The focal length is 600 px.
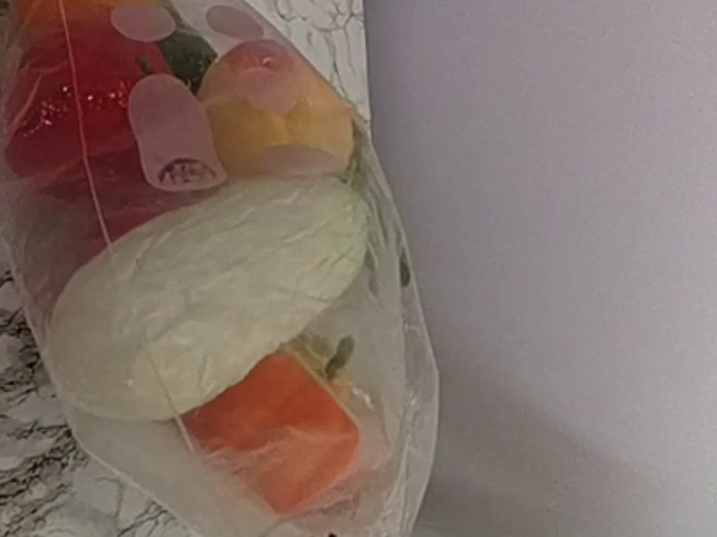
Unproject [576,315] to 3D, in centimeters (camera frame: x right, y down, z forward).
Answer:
(24.8, 5.3, 64.8)

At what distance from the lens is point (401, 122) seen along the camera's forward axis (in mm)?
704

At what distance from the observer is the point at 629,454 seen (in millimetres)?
633

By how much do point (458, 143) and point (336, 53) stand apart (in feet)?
0.598

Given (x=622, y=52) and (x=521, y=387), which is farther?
(x=521, y=387)

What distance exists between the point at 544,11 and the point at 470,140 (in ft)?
0.587

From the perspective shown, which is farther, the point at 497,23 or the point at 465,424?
the point at 465,424

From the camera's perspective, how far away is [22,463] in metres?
0.245

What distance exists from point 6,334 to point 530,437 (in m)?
0.595

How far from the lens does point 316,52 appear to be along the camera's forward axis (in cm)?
54.9

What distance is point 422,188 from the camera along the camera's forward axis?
70.2 centimetres

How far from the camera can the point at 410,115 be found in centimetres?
69.8

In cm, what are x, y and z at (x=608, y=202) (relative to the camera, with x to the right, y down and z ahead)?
(27.9, -7.2, 62.4)

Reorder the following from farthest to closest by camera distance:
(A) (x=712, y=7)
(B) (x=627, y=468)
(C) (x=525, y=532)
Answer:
1. (C) (x=525, y=532)
2. (B) (x=627, y=468)
3. (A) (x=712, y=7)

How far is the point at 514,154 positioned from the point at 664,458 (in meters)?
0.398

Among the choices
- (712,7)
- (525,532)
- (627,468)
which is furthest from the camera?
(525,532)

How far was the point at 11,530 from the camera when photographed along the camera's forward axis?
0.773 ft

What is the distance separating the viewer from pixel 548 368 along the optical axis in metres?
0.664

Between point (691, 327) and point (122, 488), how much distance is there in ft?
1.927

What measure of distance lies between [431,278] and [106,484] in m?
0.479

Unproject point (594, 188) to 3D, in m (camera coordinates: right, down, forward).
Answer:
(0.264, -0.088, 0.629)

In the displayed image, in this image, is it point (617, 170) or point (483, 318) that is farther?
point (483, 318)

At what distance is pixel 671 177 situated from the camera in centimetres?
59.4
